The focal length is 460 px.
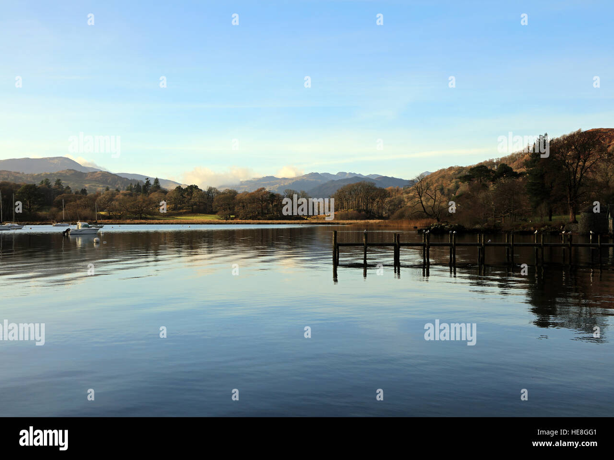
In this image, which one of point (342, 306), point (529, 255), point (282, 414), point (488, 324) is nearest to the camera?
point (282, 414)

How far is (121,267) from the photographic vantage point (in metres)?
42.5

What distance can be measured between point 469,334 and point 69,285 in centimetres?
2599

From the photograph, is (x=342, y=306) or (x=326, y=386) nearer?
(x=326, y=386)

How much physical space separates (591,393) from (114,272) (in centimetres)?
3572

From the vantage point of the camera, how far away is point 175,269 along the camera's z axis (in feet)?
134

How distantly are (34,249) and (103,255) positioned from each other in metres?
18.1

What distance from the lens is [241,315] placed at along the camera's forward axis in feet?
71.2

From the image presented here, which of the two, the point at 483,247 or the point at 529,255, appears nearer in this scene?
the point at 483,247

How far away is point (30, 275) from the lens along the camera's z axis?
120 ft

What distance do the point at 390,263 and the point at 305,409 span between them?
1420 inches

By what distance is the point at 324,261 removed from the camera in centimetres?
4818

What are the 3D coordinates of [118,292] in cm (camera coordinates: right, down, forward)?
(-1157, 384, 2855)

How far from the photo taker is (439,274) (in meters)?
37.9

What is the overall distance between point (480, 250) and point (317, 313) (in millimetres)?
29795

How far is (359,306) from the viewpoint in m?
24.1

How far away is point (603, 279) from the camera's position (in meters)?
34.1

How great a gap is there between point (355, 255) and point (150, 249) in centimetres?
2850

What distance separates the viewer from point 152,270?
130 ft

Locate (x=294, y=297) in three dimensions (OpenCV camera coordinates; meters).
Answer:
(-0.69, 3.89, 26.81)

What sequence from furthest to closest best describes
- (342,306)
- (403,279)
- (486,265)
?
(486,265), (403,279), (342,306)

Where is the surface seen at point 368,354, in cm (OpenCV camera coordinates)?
(203, 414, 1542)

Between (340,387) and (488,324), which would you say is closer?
(340,387)
